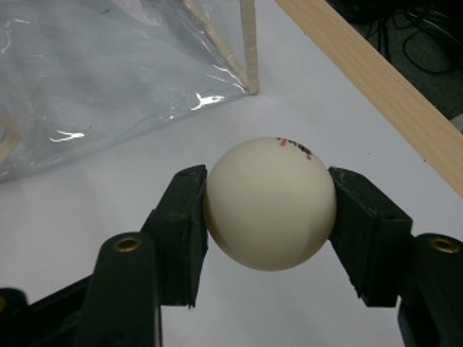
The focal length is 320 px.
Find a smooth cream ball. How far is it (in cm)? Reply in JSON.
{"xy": [269, 190], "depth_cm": 7.8}
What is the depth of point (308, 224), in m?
0.08
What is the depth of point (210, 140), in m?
0.28
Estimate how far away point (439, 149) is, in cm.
34.4
